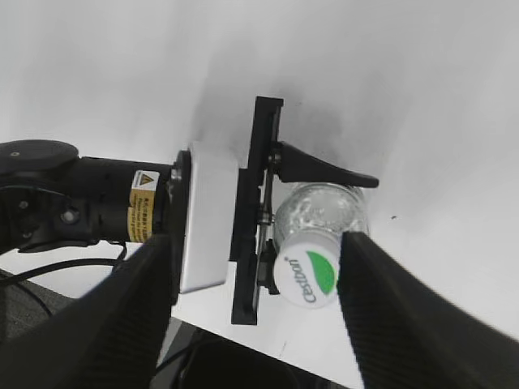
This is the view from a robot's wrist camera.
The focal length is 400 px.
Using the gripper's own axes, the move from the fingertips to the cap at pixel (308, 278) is 2 centimetres right, 4 centimetres down and 4 centimetres forward.
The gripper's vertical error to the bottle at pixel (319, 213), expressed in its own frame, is 4 centimetres down.
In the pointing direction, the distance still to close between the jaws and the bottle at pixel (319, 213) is 10 centimetres.
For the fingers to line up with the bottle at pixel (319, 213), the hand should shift 4 centimetres right.
